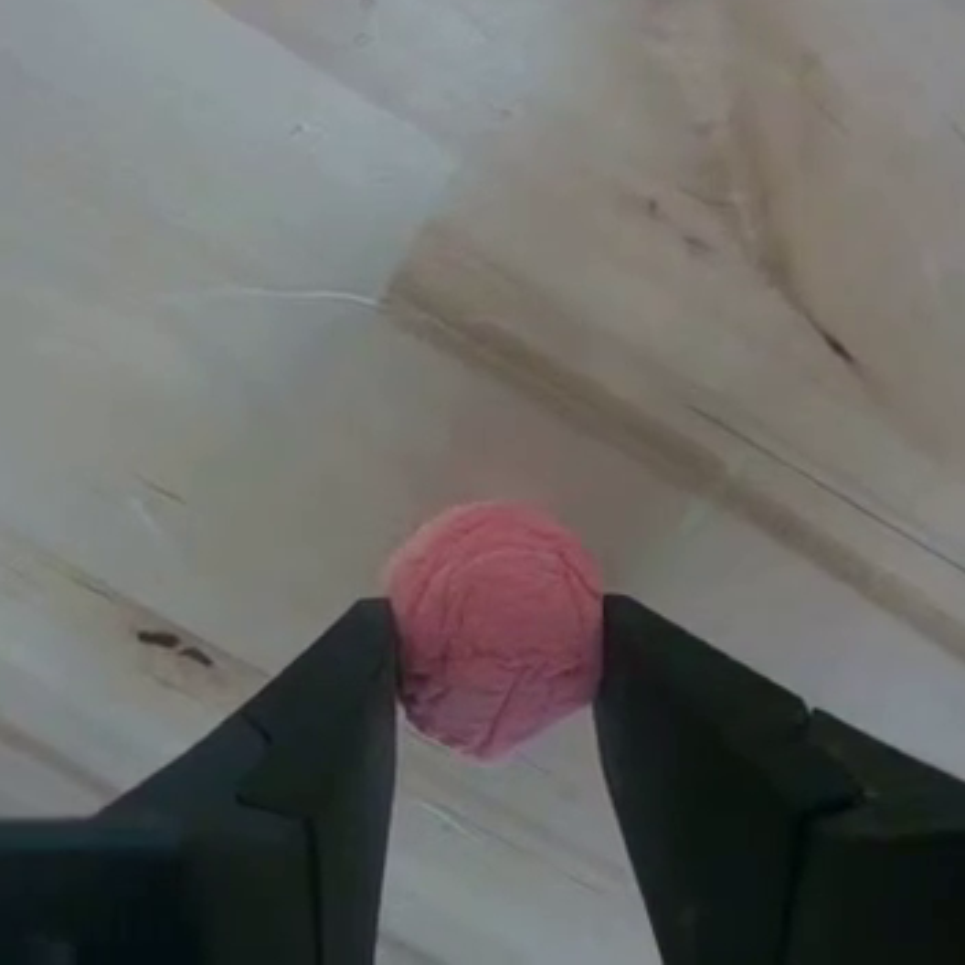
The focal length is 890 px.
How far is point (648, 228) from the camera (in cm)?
11.1
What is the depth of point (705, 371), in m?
0.115
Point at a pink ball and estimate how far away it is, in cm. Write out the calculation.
Pixel: (494, 577)
Edges: (480, 503), (516, 744)
Size in the image = √((516 - 480)² + (744 - 503)²) = 244 px
Actual size ≈ 2.9 cm
Distance from the camera = focal length · actual size / size in the image = 890 · 2.9 / 244 = 10.6 cm
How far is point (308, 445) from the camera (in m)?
0.119
